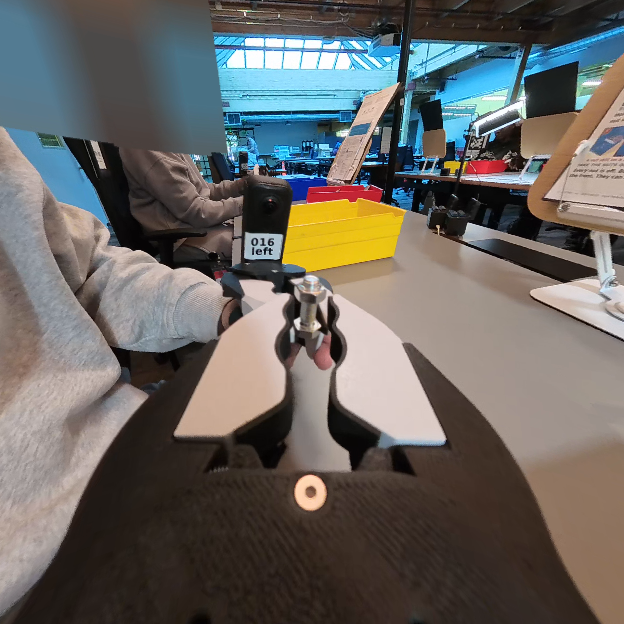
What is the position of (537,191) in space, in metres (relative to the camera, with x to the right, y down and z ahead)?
(0.340, -0.182, 0.396)

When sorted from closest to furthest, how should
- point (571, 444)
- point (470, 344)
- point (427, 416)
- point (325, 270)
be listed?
point (427, 416)
point (571, 444)
point (470, 344)
point (325, 270)

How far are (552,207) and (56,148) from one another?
4725 mm

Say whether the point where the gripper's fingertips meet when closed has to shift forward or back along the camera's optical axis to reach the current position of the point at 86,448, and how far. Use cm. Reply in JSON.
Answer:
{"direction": "forward", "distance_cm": 8.9}

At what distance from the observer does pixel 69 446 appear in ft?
0.733

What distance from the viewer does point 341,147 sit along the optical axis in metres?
1.444

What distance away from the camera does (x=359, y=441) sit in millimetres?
71

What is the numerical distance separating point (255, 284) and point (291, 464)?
150 mm

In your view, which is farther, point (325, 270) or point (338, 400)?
point (325, 270)

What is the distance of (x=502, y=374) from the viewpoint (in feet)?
0.945

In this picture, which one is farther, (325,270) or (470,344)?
(325,270)

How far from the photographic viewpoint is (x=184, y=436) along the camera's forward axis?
0.064 metres

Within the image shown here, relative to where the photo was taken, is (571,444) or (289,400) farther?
(571,444)

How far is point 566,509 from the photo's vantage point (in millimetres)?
179

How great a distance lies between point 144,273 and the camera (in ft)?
1.112

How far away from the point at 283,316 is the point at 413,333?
0.292m

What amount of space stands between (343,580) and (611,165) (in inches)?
20.00

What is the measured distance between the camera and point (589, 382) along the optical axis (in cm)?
27.3

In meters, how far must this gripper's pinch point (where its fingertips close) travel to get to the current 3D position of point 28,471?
0.246

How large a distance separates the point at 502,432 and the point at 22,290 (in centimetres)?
43.6

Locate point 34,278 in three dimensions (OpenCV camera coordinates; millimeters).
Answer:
(-247, -30, 233)

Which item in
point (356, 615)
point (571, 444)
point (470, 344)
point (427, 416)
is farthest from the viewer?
point (470, 344)

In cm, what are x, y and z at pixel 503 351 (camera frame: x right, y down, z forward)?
(23.4, 4.8, 31.9)

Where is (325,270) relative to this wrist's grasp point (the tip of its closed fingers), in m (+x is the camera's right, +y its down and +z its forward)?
(0.029, -0.083, 0.418)

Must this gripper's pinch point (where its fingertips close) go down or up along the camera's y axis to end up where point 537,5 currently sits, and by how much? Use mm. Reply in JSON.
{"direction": "up", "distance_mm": 5782}

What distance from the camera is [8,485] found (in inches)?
7.10

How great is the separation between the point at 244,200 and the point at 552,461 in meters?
0.338
